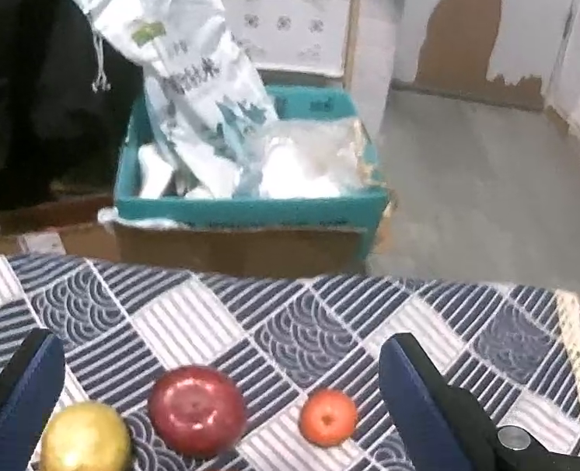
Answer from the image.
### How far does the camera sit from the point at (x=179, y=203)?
56.9 cm

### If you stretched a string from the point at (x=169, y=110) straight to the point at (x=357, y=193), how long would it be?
26.9 cm

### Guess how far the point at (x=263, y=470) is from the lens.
34.4 cm

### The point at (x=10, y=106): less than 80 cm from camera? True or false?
True

